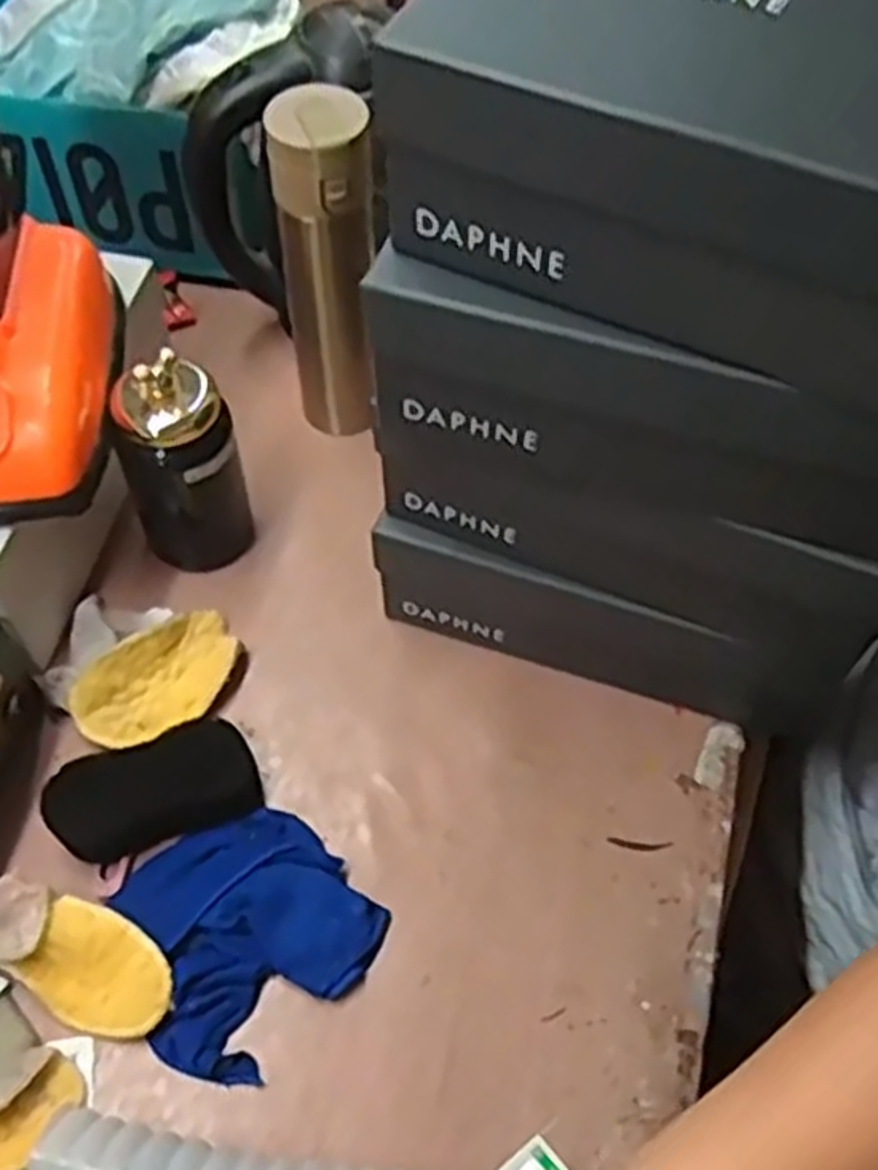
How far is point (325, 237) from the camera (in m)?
0.73
